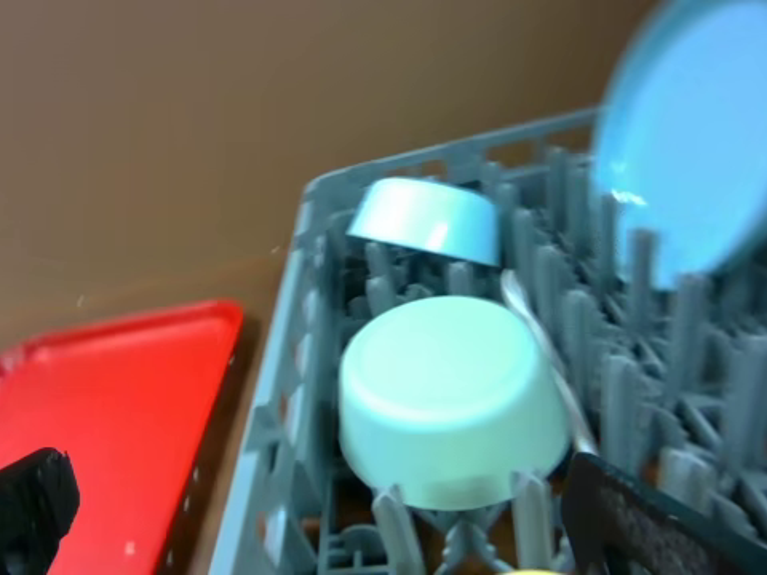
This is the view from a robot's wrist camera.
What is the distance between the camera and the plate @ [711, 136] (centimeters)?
31.7 cm.
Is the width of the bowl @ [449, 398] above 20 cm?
No
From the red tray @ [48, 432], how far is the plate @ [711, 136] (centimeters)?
Estimated: 53.9 cm.
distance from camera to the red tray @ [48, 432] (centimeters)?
Its depth is about 44.6 cm.
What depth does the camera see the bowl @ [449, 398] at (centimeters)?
22.3 cm, roughly.
